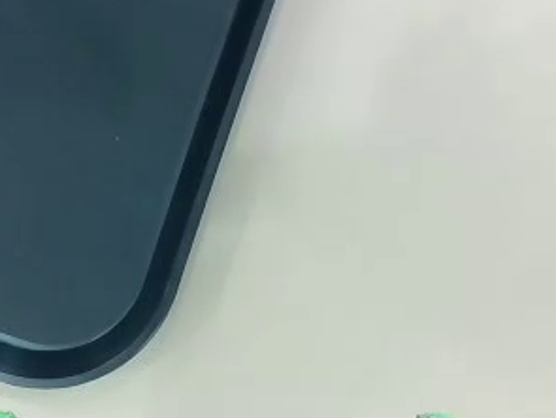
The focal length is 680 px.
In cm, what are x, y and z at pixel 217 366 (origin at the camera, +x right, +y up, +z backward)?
(-2.7, -7.2, -30.4)

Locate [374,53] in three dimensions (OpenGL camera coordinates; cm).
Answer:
(4.6, 7.4, -31.6)

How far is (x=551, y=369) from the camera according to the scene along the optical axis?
13.33 inches

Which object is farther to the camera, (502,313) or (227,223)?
(502,313)

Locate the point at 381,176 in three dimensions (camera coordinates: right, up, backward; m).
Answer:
(0.049, 0.016, -0.317)

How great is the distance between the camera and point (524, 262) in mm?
332

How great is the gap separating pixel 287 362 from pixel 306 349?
1.1cm

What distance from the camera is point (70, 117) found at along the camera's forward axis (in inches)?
11.24

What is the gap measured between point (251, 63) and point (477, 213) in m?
0.132

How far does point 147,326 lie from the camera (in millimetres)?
282

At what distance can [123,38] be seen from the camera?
0.289 meters

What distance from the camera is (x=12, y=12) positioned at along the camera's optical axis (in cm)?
28.0

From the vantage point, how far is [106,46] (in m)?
0.288

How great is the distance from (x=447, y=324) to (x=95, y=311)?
168 mm

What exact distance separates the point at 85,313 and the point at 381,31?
18.9 centimetres

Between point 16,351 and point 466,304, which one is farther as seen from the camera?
point 466,304

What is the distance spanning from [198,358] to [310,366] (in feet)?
0.171

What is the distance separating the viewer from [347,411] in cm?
31.6

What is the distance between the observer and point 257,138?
0.306 meters

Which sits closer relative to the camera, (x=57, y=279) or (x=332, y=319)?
(x=57, y=279)

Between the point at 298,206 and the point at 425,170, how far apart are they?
64 millimetres
